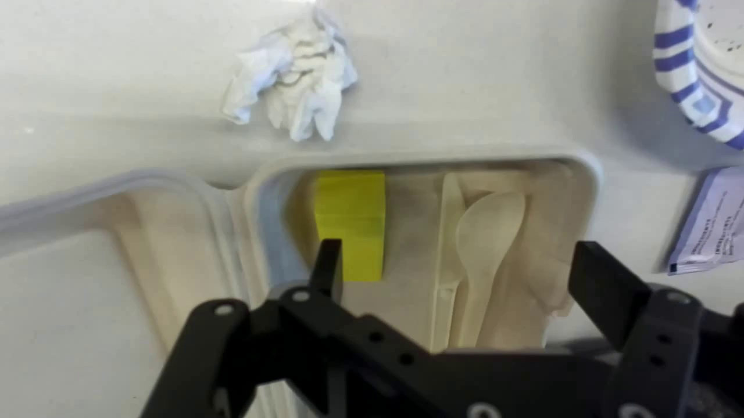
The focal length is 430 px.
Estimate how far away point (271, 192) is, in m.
0.17
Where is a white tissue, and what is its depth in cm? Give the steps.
Location: (298, 67)
Opposite edges: (238, 54), (346, 88)
Span in pixels = √((346 − 238)² + (88 − 54)²) = 113 px
Actual span ≈ 3.8 cm
Distance from the camera = focal length × actual span / span in pixels = 430 × 3.8 / 113 = 14.5 cm
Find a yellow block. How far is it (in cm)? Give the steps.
Location: (350, 189)
Opposite edges: (317, 225), (384, 225)
Span in pixels = 384 − 317 = 67 px
Actual span ≈ 3.0 cm
Distance from the camera = focal length × actual span / span in pixels = 430 × 3.0 / 67 = 19.3 cm
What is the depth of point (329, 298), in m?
0.12
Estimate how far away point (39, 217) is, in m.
0.15
